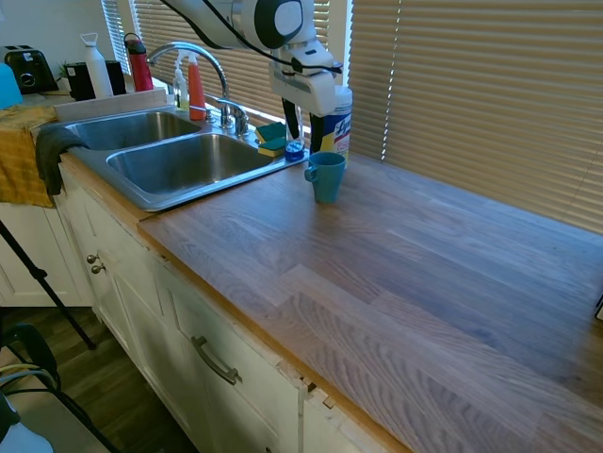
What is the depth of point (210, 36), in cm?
62.0
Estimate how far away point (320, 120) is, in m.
0.74
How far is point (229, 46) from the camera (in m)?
0.63
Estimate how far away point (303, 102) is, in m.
0.72
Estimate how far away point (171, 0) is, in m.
0.55
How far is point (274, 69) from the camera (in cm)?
76.8
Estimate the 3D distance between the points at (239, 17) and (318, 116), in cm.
23.1
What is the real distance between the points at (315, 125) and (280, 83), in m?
0.12
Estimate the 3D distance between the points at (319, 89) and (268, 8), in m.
0.16
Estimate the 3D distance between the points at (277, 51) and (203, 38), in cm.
13.1
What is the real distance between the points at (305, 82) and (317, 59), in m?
0.05
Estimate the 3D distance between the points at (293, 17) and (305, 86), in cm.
12.8
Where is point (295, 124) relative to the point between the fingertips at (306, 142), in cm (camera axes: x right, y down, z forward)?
-2.5, -4.2, 0.8
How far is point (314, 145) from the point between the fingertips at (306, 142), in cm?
5.3
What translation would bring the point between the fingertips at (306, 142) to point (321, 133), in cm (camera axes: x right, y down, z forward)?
3.0, -0.4, -5.8
